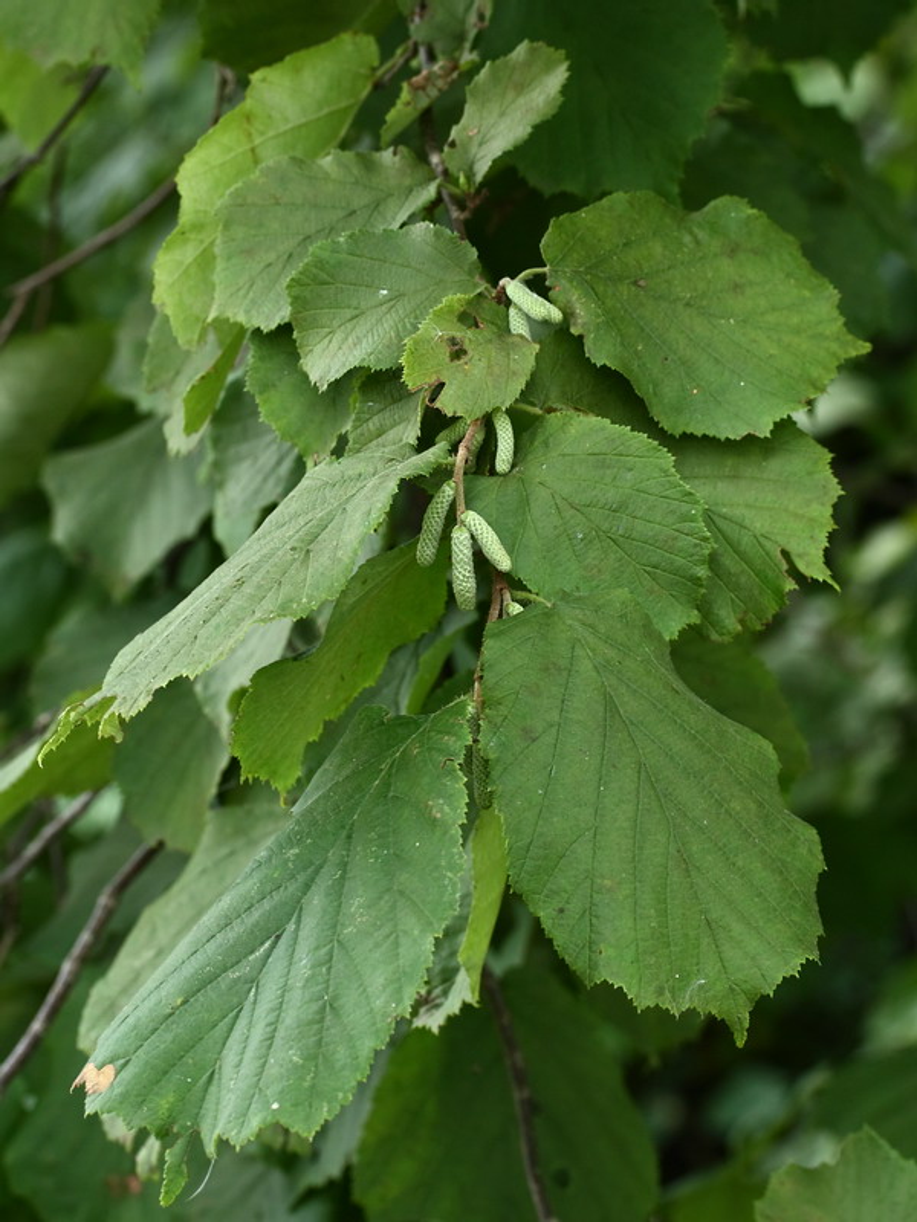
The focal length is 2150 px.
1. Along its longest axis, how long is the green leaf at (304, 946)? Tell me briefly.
close to 4.1 inches
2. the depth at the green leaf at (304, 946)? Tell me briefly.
17.2 inches from the camera.
